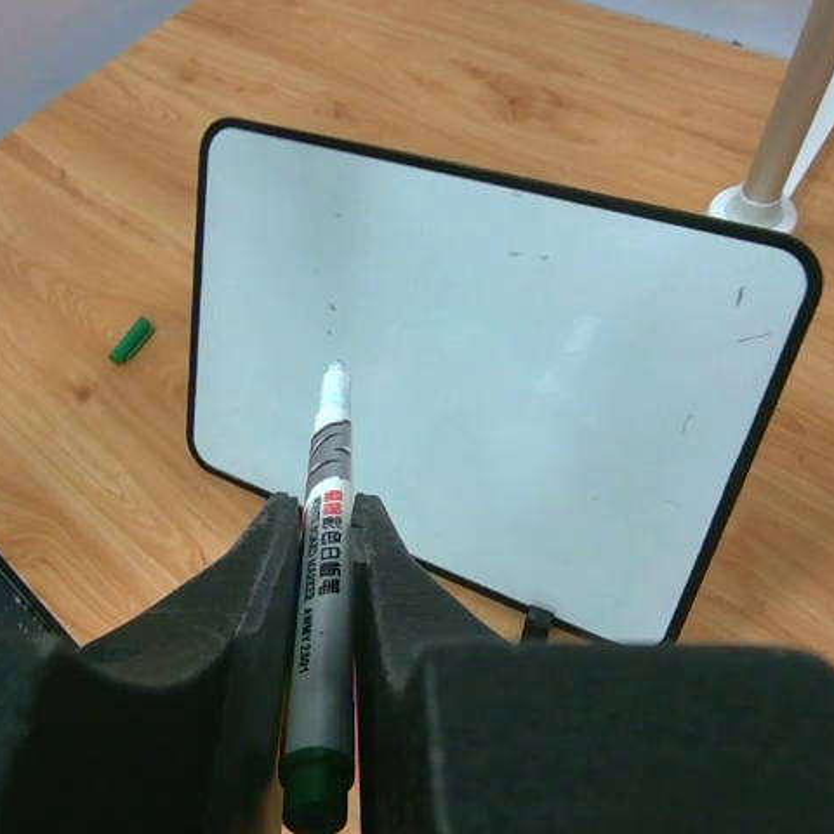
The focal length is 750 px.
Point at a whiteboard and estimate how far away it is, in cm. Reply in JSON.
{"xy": [562, 325], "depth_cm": 32.7}
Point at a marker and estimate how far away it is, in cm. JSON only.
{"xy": [317, 768], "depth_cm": 9.0}
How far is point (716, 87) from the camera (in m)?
0.62
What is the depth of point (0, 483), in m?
0.52
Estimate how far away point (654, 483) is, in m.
0.34
